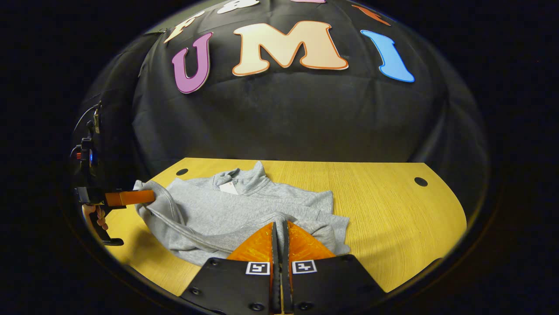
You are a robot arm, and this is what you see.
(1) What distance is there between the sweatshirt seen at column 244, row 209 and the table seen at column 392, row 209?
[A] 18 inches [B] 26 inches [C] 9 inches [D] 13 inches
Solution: D
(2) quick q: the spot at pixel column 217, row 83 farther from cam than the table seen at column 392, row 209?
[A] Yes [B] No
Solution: A
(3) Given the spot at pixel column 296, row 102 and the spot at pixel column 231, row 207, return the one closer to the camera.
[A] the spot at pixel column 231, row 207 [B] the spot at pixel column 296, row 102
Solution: A
